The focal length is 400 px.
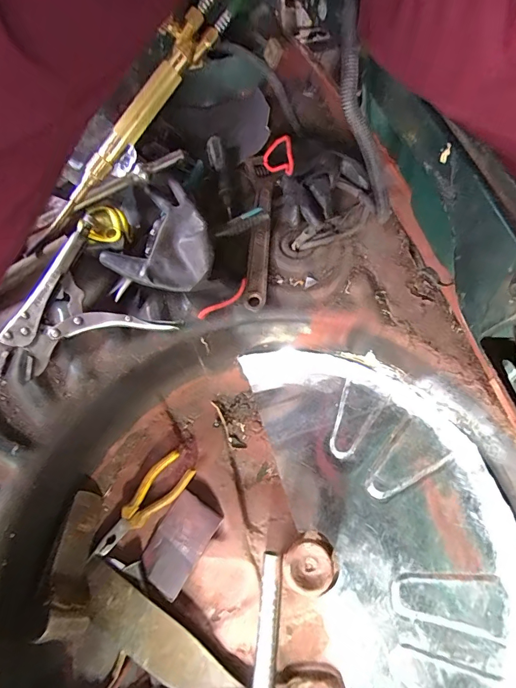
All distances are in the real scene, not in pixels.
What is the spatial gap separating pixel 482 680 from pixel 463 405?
1.010 ft

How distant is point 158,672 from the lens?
1.520 ft

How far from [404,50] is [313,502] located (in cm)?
48.6

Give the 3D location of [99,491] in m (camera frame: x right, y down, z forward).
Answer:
(-0.220, 0.204, 0.550)

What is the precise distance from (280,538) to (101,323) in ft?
1.16

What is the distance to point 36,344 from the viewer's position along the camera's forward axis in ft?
1.55

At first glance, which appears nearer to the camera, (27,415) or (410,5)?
(410,5)

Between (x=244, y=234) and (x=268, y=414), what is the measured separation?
261 millimetres

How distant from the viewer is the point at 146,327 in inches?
19.26

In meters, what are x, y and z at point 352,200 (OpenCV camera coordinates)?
(0.137, -0.207, 0.570)

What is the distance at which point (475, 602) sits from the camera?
481 mm

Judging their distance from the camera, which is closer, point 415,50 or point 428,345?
point 415,50

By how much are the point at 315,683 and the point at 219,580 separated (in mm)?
163

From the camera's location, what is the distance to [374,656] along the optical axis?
0.47 metres

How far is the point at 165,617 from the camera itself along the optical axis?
1.596 ft

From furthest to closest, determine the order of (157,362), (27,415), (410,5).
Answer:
(157,362), (27,415), (410,5)

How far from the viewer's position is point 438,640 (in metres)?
0.47

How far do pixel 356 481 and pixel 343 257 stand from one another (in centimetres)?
30.8

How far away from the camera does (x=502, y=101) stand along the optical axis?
0.795 ft

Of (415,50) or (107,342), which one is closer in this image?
(415,50)

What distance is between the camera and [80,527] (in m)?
0.52

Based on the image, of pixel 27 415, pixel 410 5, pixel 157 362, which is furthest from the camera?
pixel 157 362

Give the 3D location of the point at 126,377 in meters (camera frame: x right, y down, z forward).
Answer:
(-0.168, 0.042, 0.507)
